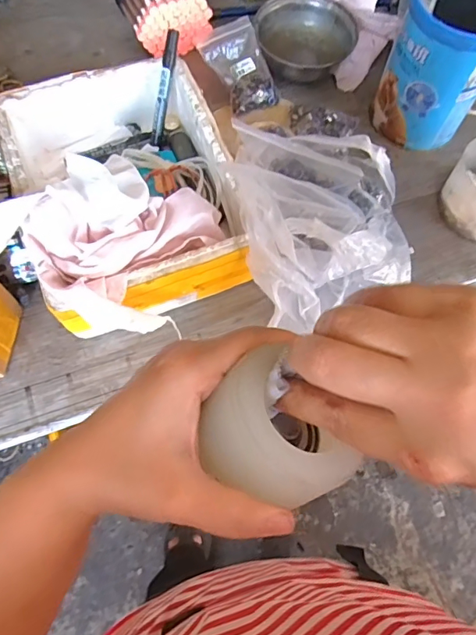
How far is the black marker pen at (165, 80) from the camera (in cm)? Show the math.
Opposite edges: (173, 29), (157, 146)
True size parallel to the image plane ≈ 14.4 cm
Size in the image = sqrt((173 - 157)^2 + (146 - 29)^2) = 118 px
Focal length ≈ 470 px
Depth = focal length * true size / size in the image = 470 * 14.4 / 118 = 57.4 cm
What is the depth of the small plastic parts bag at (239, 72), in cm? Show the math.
Opposite edges: (220, 26), (256, 109)
True size parallel to the image plane ≈ 12.6 cm
Size in the image = sqrt((256 - 220)^2 + (109 - 26)^2) = 90 px
Depth = focal length * true size / size in the image = 470 * 12.6 / 90 = 65.8 cm
